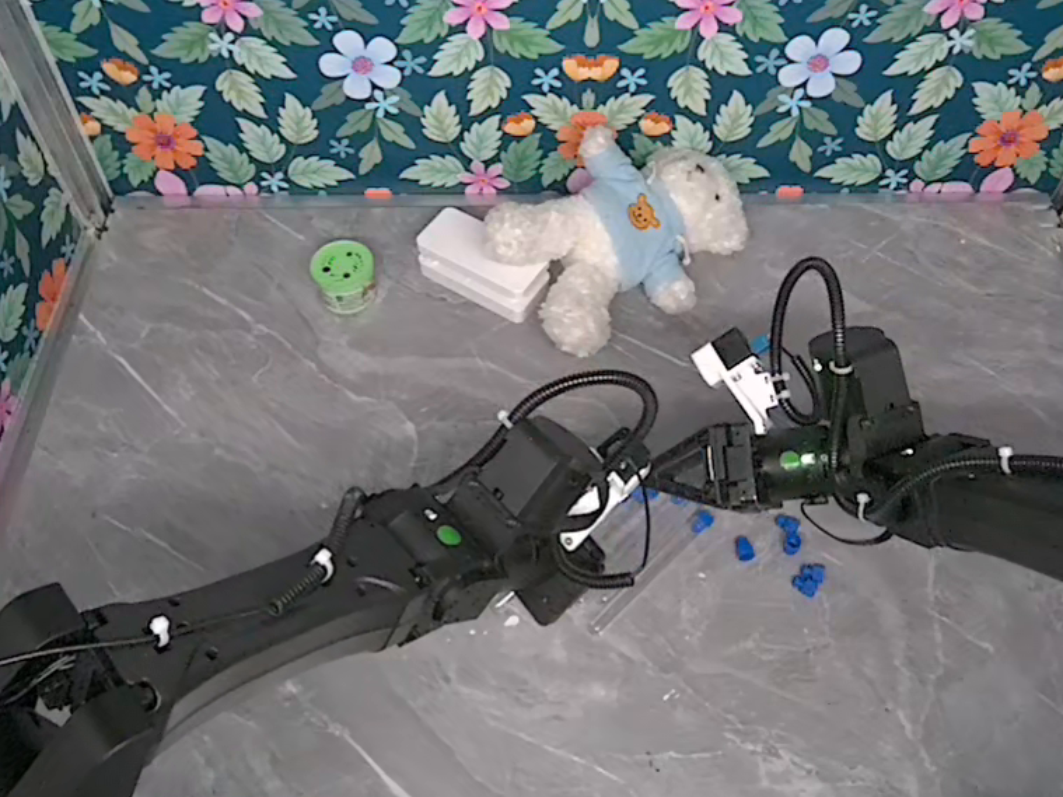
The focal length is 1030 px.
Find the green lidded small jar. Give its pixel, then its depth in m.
(343, 269), 1.105 m
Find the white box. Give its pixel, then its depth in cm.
(457, 254), 111.7 cm
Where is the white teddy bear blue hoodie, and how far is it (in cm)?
(623, 226), 109.3 cm
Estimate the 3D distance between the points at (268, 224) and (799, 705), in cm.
76.9
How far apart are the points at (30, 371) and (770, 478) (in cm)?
81.8
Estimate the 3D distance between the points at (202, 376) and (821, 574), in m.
0.65
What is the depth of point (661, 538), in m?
0.95
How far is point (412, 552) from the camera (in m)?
0.60
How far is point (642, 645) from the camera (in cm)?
89.7
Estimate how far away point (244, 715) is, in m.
0.85
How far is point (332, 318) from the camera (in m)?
1.12
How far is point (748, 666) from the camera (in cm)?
88.5
